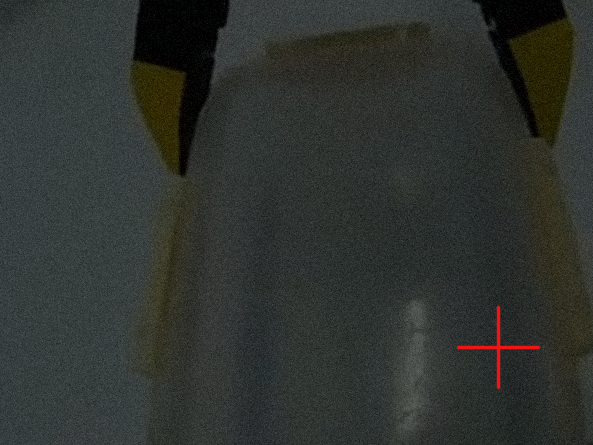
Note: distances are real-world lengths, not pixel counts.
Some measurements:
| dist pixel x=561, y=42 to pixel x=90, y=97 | 31.9 cm. |
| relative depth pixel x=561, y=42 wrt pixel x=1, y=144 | -22.5 cm. |
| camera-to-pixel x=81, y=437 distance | 19.1 cm. |
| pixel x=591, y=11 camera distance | 24.5 cm. |
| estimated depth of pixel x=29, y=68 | 39.1 cm. |
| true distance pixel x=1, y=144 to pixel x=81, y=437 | 26.6 cm. |
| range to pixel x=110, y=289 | 22.8 cm. |
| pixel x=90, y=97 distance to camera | 32.3 cm. |
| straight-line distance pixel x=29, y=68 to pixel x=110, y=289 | 30.3 cm. |
